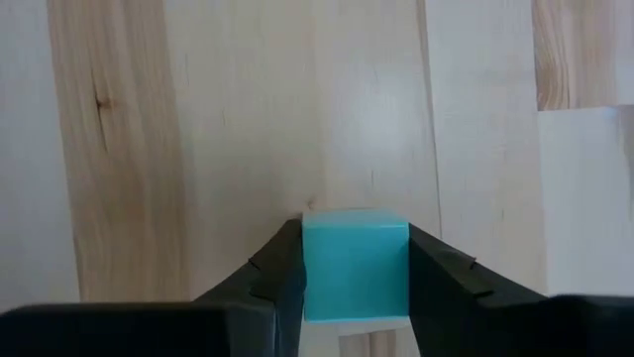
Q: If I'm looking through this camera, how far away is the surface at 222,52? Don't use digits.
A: Eleven centimetres.
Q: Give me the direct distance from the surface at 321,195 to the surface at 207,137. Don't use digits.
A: Five centimetres.
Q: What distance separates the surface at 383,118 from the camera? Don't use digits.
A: Twelve centimetres.
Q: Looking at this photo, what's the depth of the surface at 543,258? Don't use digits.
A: Thirteen centimetres.
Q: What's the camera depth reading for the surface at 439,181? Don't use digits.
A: Twelve centimetres.
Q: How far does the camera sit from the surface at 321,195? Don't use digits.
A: Twelve centimetres.
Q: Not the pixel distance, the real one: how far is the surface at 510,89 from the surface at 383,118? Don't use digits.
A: Five centimetres.
